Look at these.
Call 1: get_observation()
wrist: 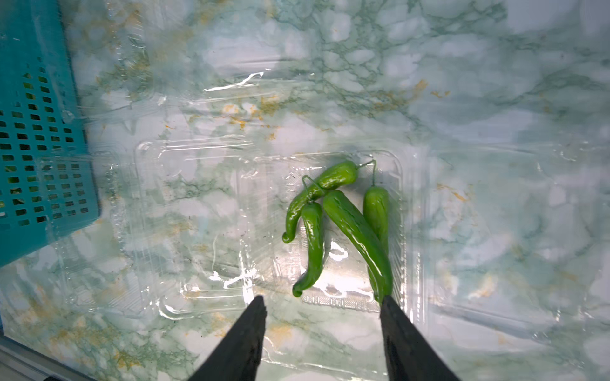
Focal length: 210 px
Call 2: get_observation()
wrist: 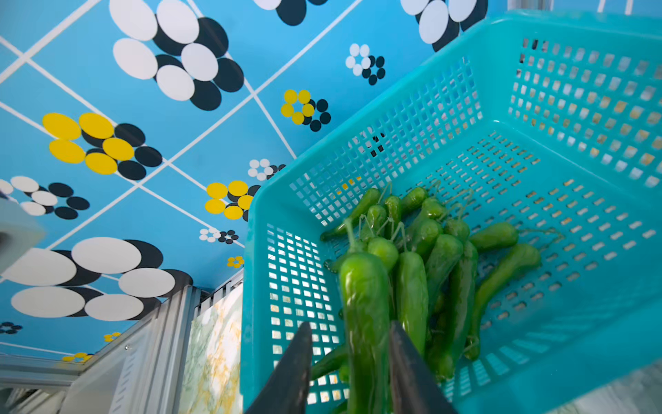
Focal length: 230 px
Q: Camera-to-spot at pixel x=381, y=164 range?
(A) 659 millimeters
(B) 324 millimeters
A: B
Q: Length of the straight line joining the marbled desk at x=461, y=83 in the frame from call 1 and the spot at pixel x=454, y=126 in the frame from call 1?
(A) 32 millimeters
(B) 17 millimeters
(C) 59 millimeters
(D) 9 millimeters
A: A
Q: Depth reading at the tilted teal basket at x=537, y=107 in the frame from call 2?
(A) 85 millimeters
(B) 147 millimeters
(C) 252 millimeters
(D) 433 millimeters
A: C
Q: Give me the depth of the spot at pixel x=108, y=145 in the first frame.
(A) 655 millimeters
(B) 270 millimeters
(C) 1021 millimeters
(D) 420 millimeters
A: B
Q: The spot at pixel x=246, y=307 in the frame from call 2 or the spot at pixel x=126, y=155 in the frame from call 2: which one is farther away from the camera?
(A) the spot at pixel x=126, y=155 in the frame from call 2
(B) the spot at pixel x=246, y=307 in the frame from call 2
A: A
